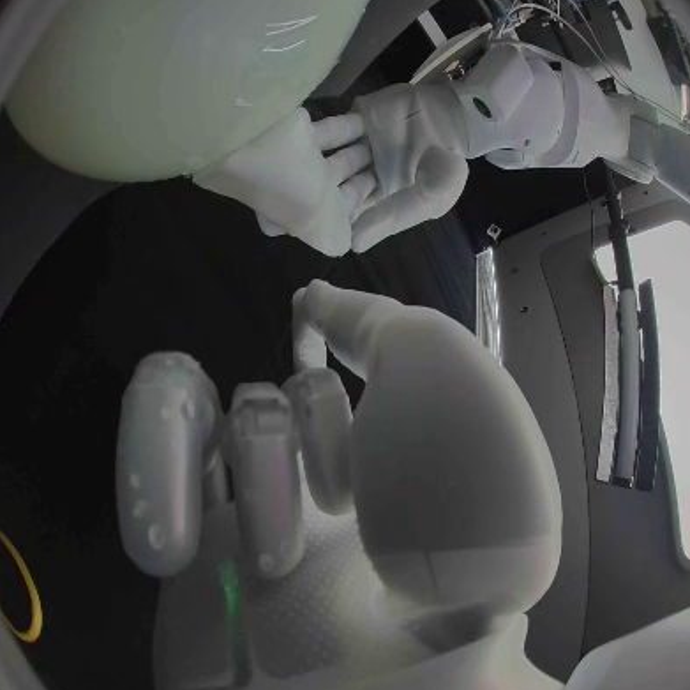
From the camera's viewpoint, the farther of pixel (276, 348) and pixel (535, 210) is pixel (535, 210).
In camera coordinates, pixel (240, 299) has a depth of 0.57 m.
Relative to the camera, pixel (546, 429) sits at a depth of 1.18 m.
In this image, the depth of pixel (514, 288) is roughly 2.04 m.
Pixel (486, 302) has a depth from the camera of 2.24 m.
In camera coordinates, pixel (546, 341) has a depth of 1.49 m.
